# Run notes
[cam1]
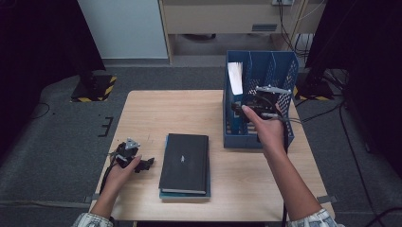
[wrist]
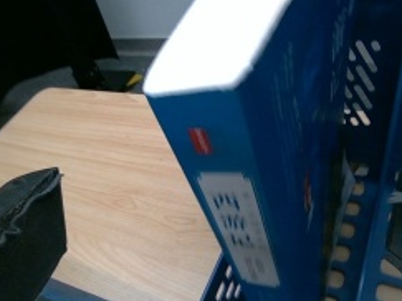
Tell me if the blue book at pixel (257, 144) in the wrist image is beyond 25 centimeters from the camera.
no
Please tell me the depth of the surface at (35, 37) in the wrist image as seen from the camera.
approximately 158 centimeters
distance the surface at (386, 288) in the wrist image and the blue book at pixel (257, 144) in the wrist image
approximately 23 centimeters
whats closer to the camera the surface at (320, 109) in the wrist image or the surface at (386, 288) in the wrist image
the surface at (320, 109) in the wrist image
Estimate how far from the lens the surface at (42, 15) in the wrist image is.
approximately 155 centimeters
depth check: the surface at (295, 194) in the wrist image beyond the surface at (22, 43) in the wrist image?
no
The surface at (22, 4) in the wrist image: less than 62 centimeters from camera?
no
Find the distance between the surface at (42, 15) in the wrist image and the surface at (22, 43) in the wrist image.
approximately 15 centimeters
